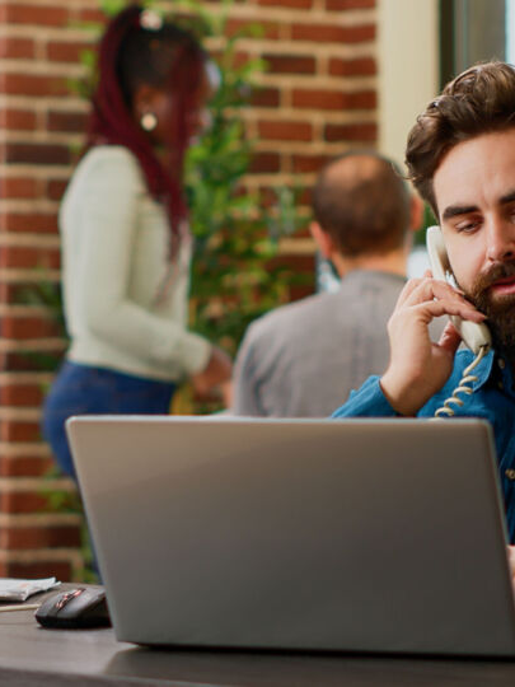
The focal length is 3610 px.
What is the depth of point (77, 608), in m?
3.385
